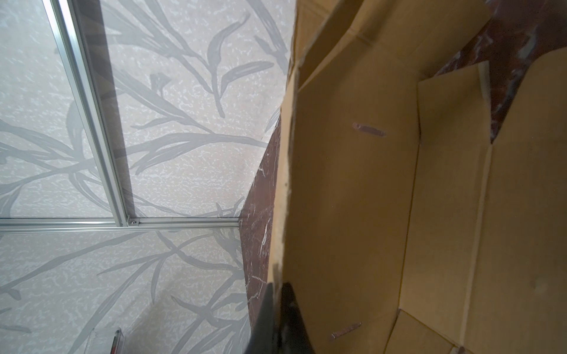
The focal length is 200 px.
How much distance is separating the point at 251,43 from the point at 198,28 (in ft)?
0.328

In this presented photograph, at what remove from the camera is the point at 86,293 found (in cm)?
56.6

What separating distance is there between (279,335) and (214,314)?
2.311 feet

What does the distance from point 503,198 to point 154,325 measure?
77.6 centimetres

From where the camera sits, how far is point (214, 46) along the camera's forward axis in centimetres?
39.5

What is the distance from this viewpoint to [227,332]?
0.628 m

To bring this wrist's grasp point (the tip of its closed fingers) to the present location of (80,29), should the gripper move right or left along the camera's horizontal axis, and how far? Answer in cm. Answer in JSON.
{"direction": "left", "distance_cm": 31.0}

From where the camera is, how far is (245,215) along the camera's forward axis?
27.43 inches

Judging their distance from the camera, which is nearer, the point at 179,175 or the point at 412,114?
the point at 412,114

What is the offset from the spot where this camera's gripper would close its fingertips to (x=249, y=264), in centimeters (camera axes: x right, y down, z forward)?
(-8.2, 20.3, 53.3)

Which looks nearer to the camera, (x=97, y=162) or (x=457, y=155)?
(x=457, y=155)

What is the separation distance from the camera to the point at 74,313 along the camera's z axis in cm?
53.5

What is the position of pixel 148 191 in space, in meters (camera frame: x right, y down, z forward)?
(-0.405, 0.039, 0.632)

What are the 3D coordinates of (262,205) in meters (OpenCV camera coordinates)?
(-0.040, 0.071, 0.559)

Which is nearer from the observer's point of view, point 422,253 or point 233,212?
point 422,253

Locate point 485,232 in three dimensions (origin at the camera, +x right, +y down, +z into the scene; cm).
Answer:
(14.9, 3.6, 14.2)

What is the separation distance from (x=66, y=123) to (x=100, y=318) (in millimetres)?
485

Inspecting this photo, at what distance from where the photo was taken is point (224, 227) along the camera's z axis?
83.5 centimetres

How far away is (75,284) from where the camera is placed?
0.569 metres

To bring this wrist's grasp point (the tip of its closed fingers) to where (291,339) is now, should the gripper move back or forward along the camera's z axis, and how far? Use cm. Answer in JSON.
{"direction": "back", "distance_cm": 3.2}

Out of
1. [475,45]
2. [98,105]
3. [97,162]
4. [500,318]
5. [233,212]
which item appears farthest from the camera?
[233,212]

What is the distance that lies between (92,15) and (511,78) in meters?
0.532

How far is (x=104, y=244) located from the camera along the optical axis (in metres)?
0.650

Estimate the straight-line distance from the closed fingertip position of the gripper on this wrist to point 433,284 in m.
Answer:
0.152

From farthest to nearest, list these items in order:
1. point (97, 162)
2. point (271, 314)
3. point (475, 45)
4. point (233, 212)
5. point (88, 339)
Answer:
point (233, 212), point (88, 339), point (97, 162), point (475, 45), point (271, 314)

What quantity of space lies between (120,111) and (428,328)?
0.604 metres

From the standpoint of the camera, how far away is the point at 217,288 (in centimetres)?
69.2
